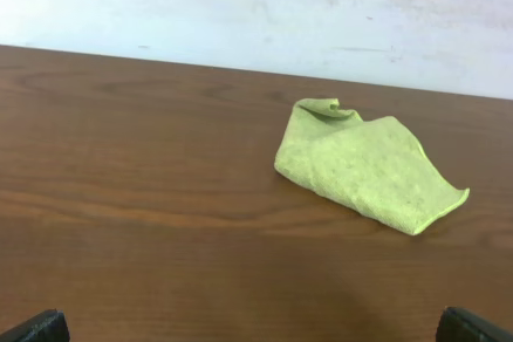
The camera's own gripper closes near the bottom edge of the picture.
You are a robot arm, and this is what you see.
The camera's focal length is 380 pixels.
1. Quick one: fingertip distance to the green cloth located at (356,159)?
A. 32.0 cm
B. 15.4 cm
A
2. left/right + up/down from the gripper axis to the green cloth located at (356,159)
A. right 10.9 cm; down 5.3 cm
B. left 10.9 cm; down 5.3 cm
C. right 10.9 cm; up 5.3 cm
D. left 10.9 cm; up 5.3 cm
A
